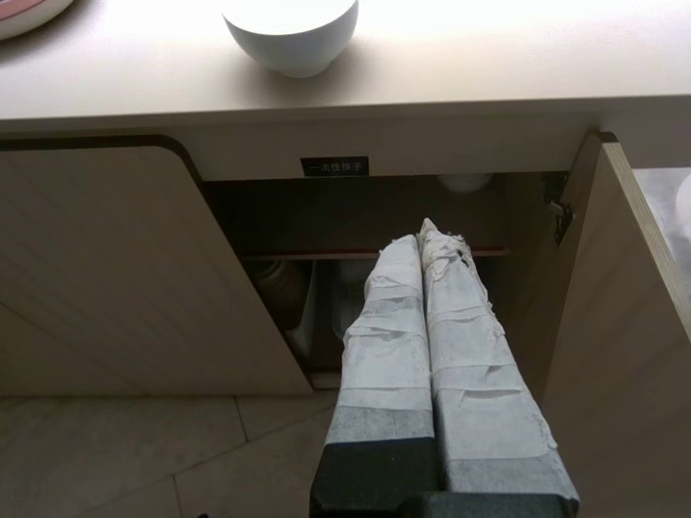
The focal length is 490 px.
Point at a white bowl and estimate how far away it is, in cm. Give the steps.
Location: (292, 32)
Endpoints: (234, 39), (349, 39)
Size in pixels = 349 - 234 = 115 px
Physical size ≈ 9.0 cm
Depth = focal length * physical size / size in pixels = 490 * 9.0 / 115 = 38.3 cm
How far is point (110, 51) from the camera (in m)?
0.45
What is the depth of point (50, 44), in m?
0.46
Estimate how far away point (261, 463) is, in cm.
114.3
